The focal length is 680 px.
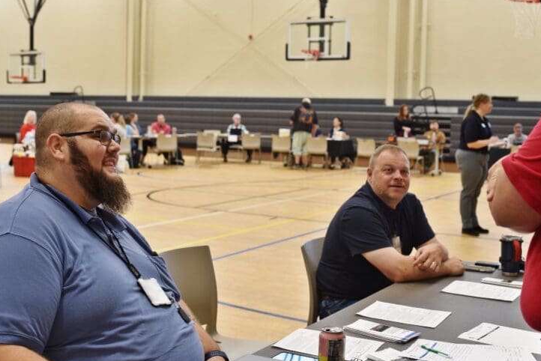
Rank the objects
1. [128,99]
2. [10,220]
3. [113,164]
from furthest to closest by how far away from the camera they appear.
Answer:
1. [128,99]
2. [113,164]
3. [10,220]

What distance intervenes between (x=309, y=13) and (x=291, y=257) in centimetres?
1437

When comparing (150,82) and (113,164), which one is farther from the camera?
(150,82)

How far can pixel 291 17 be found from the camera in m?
20.3

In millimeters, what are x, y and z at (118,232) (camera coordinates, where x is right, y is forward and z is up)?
(-508, 2287, -173)

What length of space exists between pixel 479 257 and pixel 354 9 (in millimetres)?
13920

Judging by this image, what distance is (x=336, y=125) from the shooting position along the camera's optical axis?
649 inches

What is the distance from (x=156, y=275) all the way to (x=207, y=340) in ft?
1.05

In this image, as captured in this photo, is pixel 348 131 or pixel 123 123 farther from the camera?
pixel 348 131

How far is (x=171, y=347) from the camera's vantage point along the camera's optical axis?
2073 millimetres

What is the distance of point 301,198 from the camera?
1137cm

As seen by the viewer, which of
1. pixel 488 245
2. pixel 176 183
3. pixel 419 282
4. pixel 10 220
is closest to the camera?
pixel 10 220

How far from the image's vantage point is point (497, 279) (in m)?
3.18

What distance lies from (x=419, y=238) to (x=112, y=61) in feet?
70.2

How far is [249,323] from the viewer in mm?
4602

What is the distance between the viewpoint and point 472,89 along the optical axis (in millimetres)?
18083

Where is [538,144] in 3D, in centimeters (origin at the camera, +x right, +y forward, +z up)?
(54, 137, 7)

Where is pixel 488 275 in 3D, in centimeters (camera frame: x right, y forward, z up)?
(104, 330, -46)

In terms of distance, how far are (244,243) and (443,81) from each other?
12518mm

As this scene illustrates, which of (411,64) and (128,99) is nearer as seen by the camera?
(411,64)

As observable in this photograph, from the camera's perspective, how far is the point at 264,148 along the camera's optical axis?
777 inches

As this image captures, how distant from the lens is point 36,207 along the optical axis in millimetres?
1889

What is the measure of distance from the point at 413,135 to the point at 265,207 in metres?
6.76
